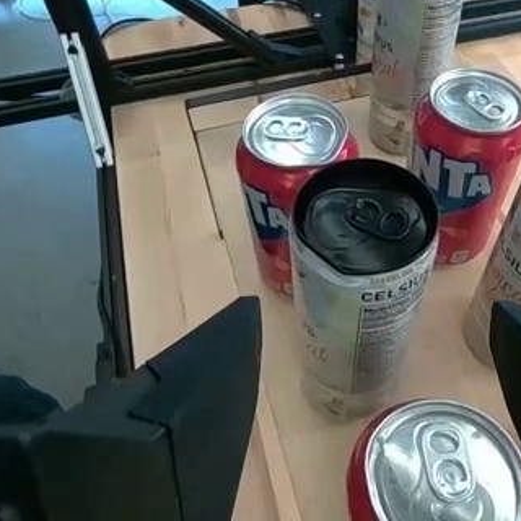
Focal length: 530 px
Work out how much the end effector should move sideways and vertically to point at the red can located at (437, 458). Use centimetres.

Right: 2.1 cm; down: 7.6 cm

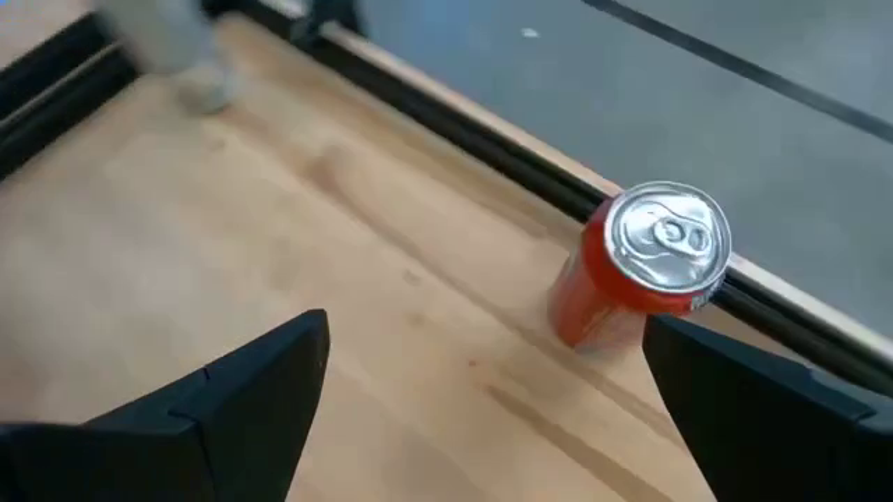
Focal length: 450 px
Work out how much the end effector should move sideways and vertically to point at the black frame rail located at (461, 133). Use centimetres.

Left: 0.6 cm; up: 1.7 cm

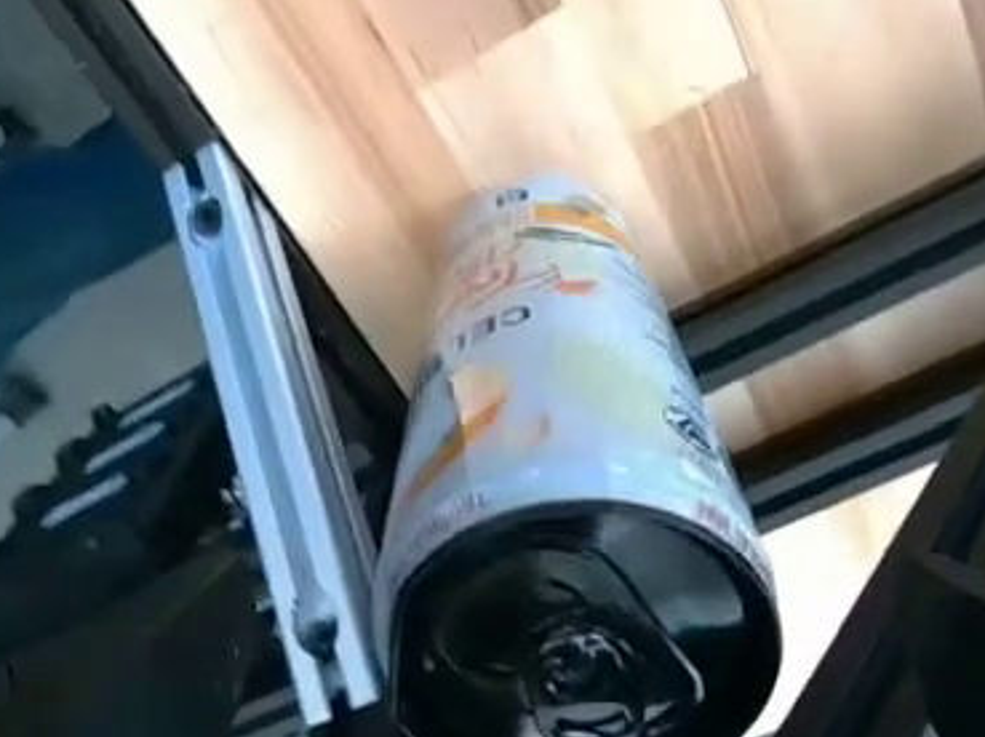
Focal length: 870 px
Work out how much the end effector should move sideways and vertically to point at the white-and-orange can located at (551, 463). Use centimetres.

Left: 0.6 cm; up: 1.3 cm

